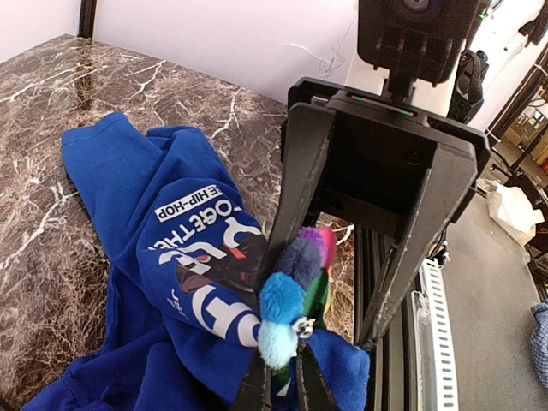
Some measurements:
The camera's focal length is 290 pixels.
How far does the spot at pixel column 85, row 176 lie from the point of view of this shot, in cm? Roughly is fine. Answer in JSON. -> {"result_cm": 26}
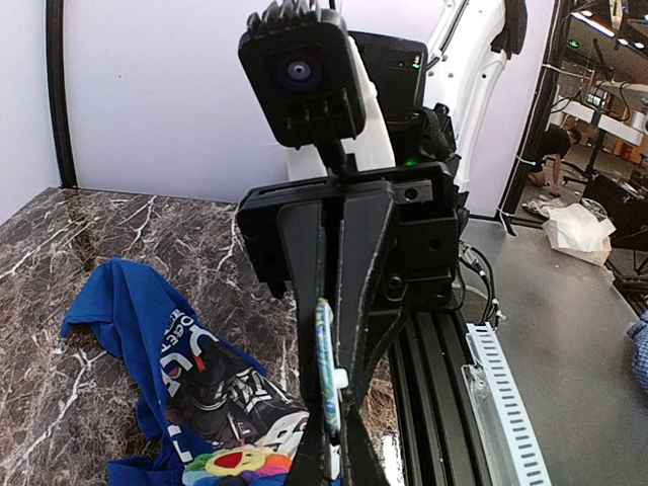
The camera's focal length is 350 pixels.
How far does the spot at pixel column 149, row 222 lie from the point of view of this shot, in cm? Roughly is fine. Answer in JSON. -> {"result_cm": 55}
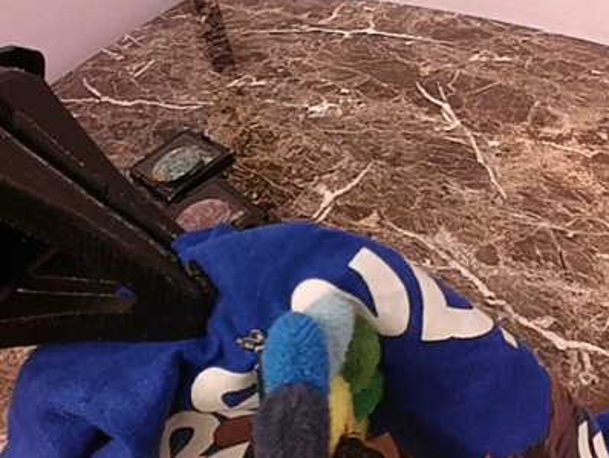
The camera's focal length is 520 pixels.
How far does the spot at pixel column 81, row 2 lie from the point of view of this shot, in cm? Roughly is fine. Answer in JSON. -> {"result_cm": 65}
